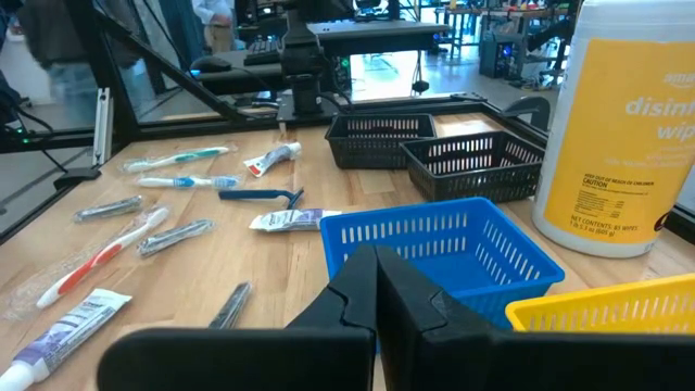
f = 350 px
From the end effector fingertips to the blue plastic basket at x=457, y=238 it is 24 cm.
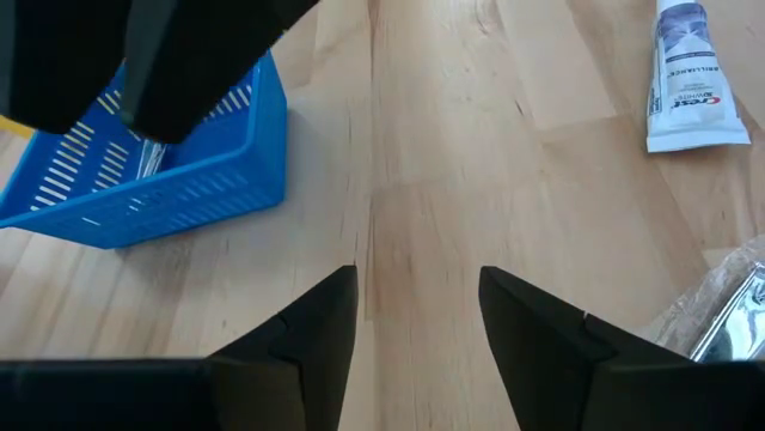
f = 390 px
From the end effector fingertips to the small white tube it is 16 cm.
